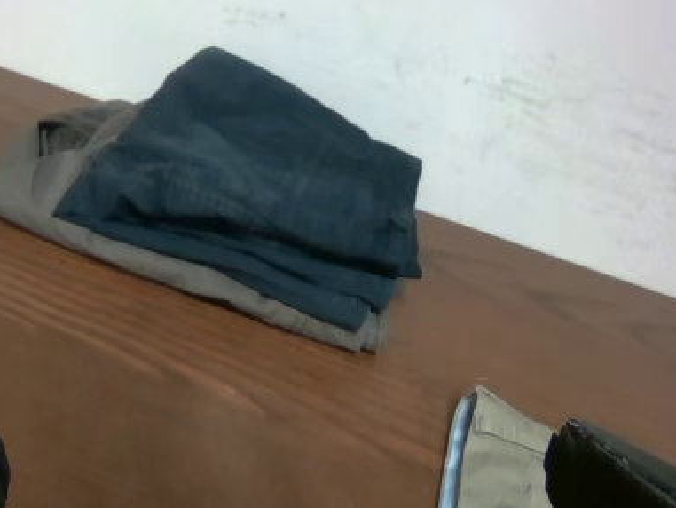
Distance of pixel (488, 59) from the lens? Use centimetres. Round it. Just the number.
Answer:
53
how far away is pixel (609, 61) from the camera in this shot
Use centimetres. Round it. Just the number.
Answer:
52
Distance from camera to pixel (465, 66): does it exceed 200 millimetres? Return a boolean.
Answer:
True
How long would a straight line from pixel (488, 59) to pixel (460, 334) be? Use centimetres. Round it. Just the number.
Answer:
25
